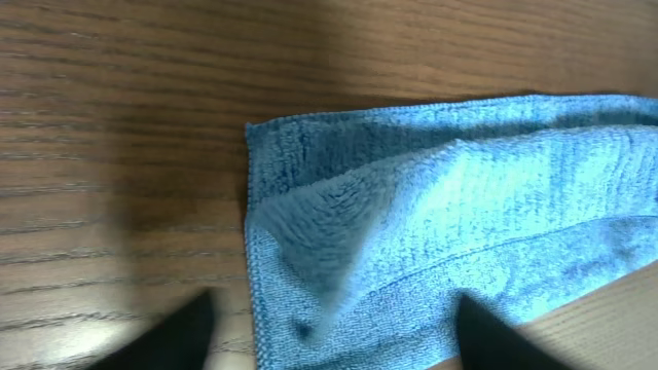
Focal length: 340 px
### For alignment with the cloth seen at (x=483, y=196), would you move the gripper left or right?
right

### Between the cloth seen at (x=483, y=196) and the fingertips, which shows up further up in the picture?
the cloth seen at (x=483, y=196)

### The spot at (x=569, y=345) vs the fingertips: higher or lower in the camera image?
lower

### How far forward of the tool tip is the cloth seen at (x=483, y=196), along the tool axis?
7.4 centimeters

